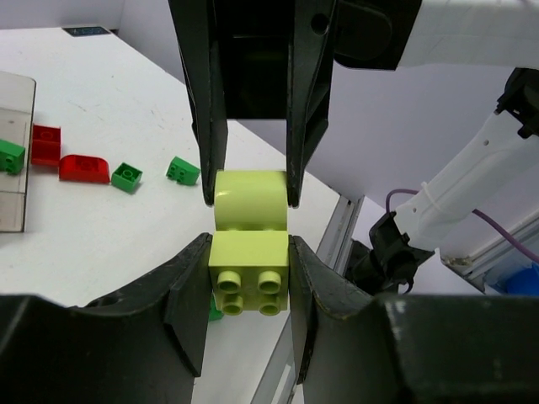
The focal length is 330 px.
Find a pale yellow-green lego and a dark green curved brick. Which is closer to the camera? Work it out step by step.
Pale yellow-green lego: at (248, 265), depth: about 12.8 cm
Dark green curved brick: at (126, 177), depth: about 47.2 cm
Comparison: 12.8 < 47.2
Answer: pale yellow-green lego
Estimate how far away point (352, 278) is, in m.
0.56
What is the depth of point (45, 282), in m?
0.35
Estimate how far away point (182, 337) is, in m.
0.09
